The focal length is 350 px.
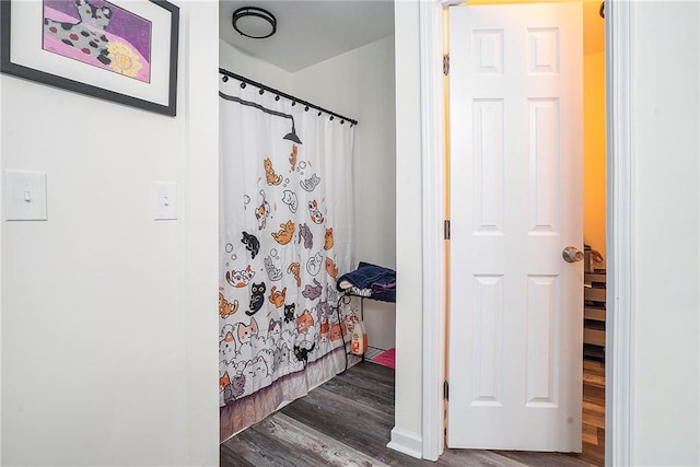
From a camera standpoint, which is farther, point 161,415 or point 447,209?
point 447,209

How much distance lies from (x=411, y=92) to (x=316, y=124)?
949mm

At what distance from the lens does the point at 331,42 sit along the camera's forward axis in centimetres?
258

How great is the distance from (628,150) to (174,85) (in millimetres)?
1448

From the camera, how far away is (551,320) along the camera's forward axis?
59.1 inches

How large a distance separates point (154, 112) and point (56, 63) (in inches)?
10.2

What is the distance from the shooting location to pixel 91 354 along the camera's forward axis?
100 cm

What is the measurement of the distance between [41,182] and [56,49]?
355 mm

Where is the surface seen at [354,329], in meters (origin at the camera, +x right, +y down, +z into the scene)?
(0.04, 0.70, 2.53)

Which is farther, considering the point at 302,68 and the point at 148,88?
the point at 302,68

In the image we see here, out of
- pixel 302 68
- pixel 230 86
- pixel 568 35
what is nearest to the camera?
pixel 568 35

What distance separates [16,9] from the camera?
2.79 feet

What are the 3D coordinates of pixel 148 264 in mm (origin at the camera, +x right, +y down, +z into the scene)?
(-653, 99, 1127)

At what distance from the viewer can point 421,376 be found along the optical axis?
5.08 ft

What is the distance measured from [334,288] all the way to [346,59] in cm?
179

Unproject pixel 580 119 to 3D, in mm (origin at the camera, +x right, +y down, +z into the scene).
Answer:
(977, -483, 1478)

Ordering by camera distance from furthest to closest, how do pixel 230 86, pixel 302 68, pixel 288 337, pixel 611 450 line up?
pixel 302 68, pixel 288 337, pixel 230 86, pixel 611 450

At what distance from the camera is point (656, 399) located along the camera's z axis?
104 cm

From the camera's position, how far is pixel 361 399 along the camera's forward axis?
6.65 feet

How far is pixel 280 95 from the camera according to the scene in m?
2.04

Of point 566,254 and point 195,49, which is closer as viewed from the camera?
point 195,49

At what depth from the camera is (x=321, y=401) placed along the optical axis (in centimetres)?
202

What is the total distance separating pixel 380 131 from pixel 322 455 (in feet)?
6.90
